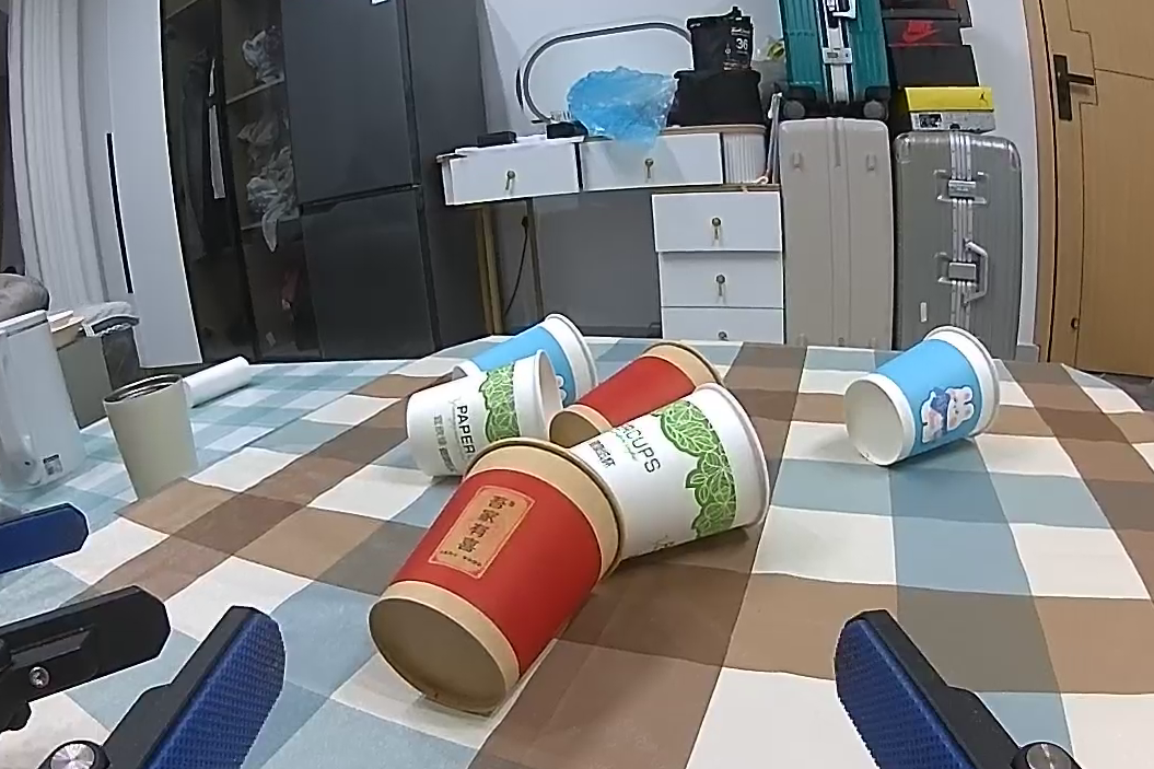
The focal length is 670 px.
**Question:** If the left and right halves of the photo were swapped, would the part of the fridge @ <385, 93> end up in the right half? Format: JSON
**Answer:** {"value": "yes"}

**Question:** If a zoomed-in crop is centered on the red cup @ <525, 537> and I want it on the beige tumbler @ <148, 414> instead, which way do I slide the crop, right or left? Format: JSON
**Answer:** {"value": "left"}

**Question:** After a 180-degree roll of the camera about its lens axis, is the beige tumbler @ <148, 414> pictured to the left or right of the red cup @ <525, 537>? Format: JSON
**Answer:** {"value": "right"}

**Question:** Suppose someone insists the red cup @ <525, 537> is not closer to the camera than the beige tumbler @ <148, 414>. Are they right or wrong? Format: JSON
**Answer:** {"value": "wrong"}

